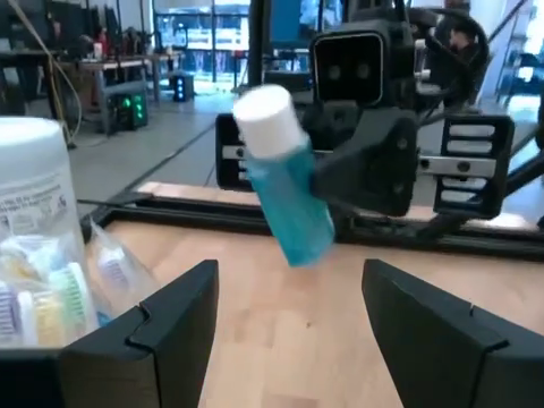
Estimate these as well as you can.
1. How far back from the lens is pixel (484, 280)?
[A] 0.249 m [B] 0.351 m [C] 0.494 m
[C]
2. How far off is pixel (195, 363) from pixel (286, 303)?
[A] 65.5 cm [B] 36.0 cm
[B]
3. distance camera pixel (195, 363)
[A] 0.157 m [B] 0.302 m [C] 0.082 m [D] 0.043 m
[C]
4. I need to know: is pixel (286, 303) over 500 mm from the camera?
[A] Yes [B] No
[B]
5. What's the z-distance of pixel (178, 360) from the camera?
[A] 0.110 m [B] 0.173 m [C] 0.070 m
[C]
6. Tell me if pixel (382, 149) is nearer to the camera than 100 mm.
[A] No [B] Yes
[A]
